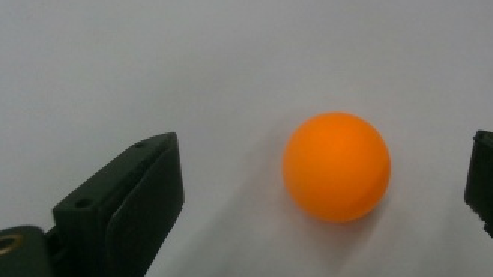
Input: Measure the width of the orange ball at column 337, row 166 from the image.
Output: 3.6 cm
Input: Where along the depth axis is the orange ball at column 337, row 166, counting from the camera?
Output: 10.5 cm
